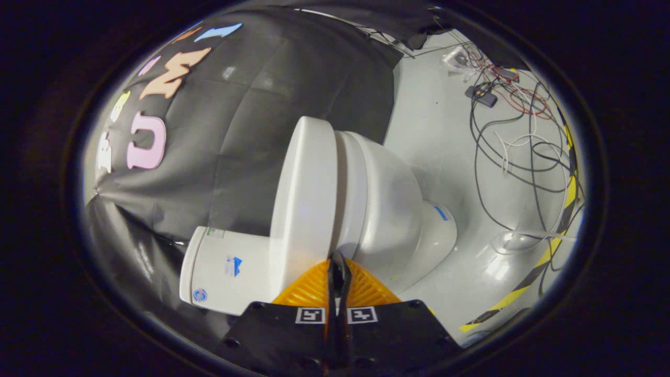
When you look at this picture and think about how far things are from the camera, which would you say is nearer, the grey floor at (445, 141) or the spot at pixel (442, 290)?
The spot at pixel (442, 290).
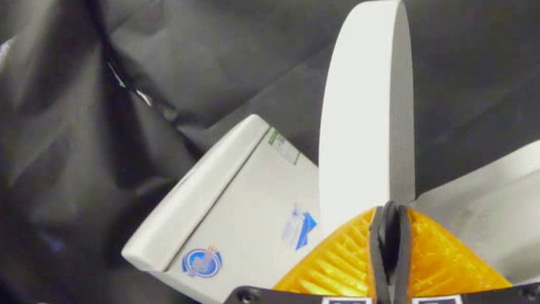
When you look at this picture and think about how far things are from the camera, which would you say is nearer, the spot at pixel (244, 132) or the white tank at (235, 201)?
The white tank at (235, 201).
